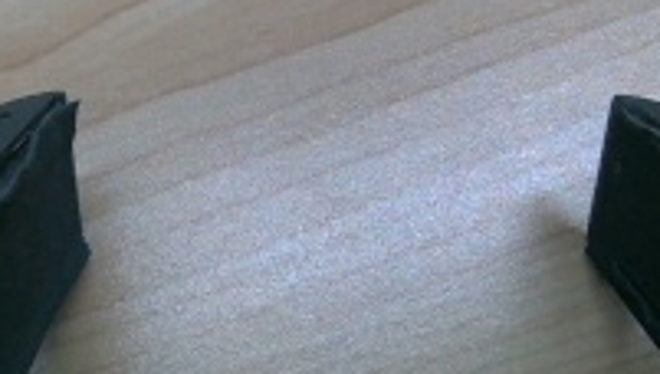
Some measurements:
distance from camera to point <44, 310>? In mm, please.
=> 78mm
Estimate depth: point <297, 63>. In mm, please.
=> 115mm
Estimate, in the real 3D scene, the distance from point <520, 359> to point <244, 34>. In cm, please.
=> 6.5cm
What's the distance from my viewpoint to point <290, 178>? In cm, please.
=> 10.7cm
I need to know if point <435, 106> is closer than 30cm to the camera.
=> Yes
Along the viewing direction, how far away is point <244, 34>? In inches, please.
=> 4.6in
